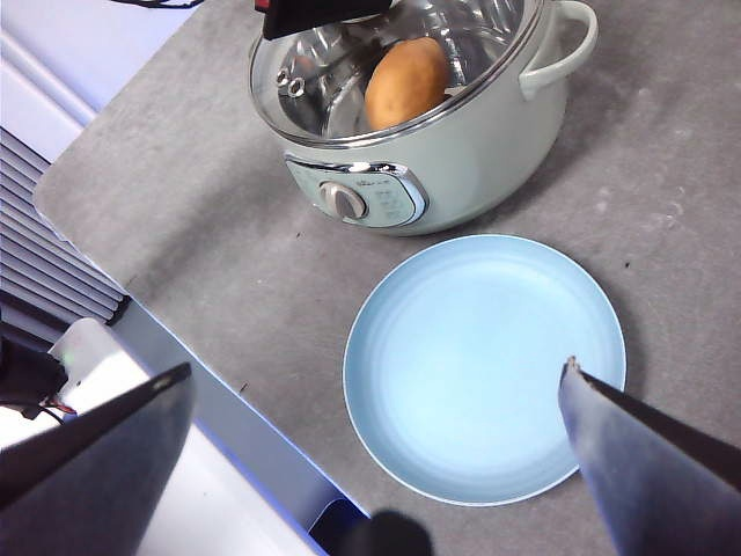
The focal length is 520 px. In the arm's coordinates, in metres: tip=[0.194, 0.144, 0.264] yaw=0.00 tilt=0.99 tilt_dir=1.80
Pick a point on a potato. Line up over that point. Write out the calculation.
Potato: pixel (405, 81)
Where the gripper would land: (504, 526)
Error right in the picture ≈ -0.027 m
Error up in the picture ≈ 0.311 m
Picture right, in the arm's axes = (cos(yaw), sin(yaw)) = (cos(0.00), sin(0.00)) = (1.000, 0.000)
Picture up, in the arm's axes = (-sin(yaw), cos(yaw)) = (0.000, 1.000)
Move = error right * picture right + error up * picture up = -0.027 * (1.000, 0.000) + 0.311 * (0.000, 1.000) = (-0.027, 0.311) m
Goal = tip + move = (0.194, 0.144) + (-0.027, 0.311) = (0.167, 0.455) m
Length of the move = sqrt((-0.027)^2 + 0.311^2) = 0.312 m
Already lined up (within 0.02 m)? 0.312 >= 0.02, so no
